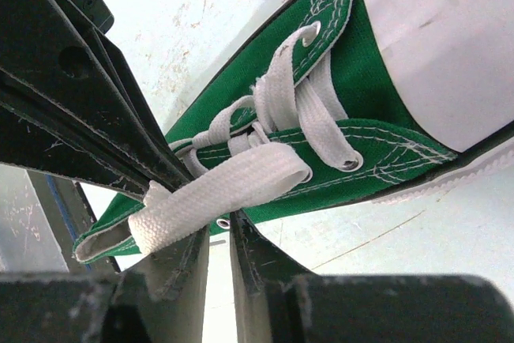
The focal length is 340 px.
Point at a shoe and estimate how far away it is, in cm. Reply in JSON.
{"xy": [388, 91], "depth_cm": 10.1}
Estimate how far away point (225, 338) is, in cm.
25.6
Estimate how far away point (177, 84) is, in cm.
22.9
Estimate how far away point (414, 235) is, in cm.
14.7
